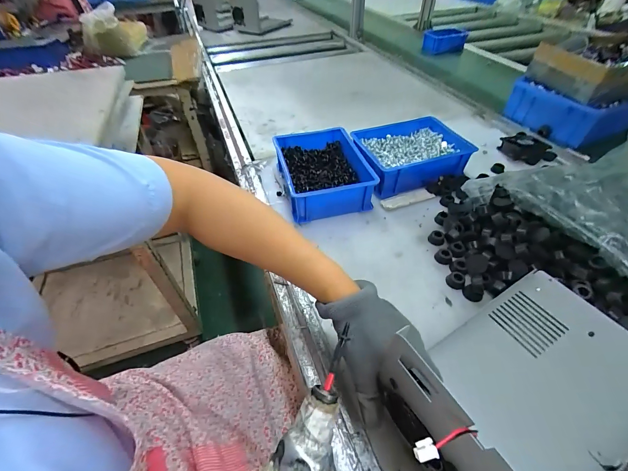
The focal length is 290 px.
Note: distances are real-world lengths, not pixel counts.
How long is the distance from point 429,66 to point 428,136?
26.98 inches

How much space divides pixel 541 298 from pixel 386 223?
0.743 feet

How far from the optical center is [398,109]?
36.57 inches

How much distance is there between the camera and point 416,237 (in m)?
0.47

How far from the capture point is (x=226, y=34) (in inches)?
51.63

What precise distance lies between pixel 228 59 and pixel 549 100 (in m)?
1.13

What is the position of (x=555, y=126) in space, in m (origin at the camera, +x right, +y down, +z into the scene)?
(0.527, -0.237, 0.640)

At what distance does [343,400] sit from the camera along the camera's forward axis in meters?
0.31

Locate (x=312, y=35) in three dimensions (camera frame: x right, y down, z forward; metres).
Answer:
(-0.006, -0.954, 1.397)

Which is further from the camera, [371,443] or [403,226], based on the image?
[403,226]

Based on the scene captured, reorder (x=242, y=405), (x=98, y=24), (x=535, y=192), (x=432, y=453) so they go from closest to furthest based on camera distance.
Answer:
(x=432, y=453), (x=242, y=405), (x=535, y=192), (x=98, y=24)

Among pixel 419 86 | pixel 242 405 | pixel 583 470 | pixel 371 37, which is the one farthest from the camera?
pixel 371 37

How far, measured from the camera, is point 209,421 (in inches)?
14.55

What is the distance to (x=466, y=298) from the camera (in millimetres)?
392

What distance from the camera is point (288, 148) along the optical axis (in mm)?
576

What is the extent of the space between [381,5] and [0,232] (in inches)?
113.69

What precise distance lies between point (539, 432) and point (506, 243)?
0.752 feet

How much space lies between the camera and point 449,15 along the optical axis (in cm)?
158.4

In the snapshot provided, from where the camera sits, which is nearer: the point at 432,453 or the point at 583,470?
the point at 432,453

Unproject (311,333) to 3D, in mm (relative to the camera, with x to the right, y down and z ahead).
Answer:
(-4, 121, 358)

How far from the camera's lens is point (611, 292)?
350 millimetres

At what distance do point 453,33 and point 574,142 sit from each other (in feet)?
2.60

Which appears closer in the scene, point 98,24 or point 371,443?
point 371,443
